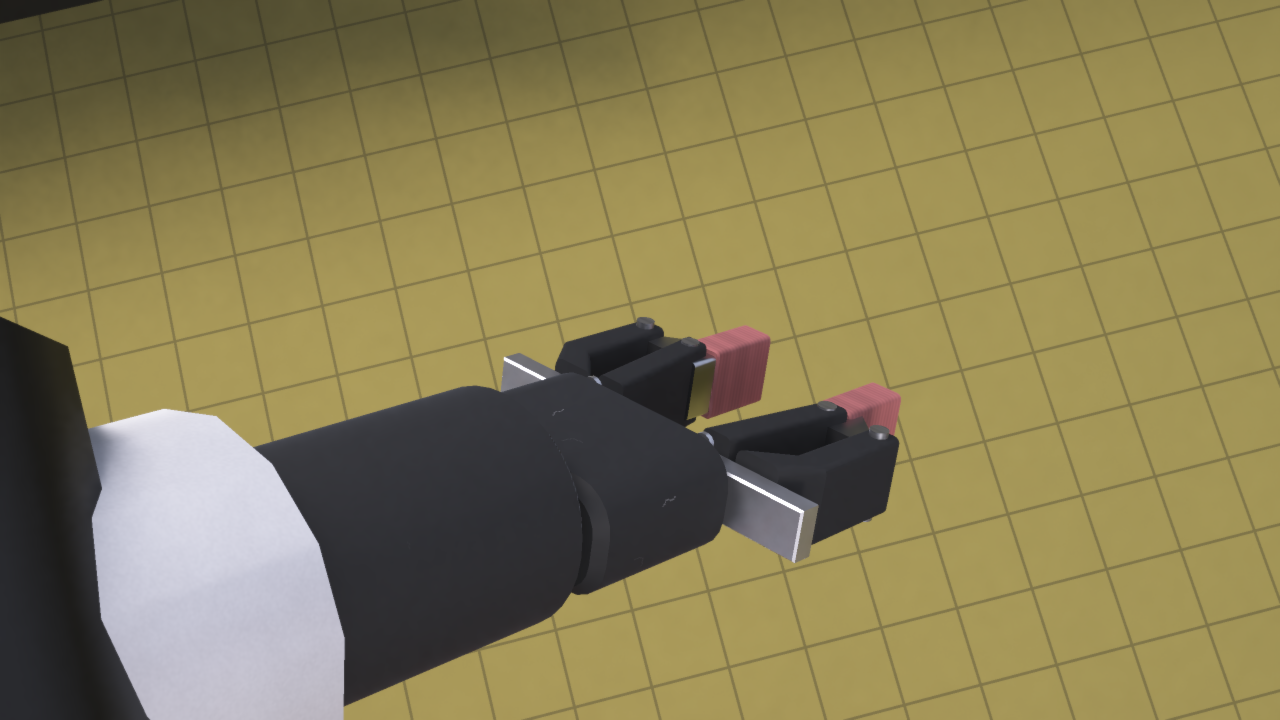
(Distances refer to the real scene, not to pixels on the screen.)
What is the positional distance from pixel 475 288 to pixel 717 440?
0.919 ft

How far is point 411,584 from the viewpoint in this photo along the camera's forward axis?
332 millimetres

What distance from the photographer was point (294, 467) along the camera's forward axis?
0.331 metres

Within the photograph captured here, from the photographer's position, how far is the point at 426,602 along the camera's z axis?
336mm

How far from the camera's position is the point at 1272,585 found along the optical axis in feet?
2.086

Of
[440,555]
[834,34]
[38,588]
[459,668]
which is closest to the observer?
[38,588]

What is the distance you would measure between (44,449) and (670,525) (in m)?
0.141

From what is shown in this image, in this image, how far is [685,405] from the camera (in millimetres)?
449

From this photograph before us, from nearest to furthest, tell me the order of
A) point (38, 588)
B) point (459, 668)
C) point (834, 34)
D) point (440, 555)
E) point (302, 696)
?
point (38, 588), point (302, 696), point (440, 555), point (459, 668), point (834, 34)

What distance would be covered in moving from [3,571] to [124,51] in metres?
0.471

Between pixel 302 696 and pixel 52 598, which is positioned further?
pixel 302 696

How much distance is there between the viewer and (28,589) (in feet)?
0.870

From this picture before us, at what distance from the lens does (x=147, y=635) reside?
0.283 metres

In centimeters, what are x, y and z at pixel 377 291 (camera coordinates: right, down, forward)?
(-9.6, -2.5, 66.9)

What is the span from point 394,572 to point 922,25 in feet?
1.422

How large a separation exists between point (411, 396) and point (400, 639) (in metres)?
0.328

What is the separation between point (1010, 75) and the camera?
2.277 ft

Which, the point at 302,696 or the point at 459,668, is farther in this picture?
the point at 459,668

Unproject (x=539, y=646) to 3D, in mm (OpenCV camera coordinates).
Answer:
(-34, 98, 630)

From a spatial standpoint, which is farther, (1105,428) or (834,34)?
(834,34)

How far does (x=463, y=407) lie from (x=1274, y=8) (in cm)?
46.1

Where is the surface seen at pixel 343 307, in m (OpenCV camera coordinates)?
(-0.108, -0.019, 0.667)

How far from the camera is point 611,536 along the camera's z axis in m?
0.367
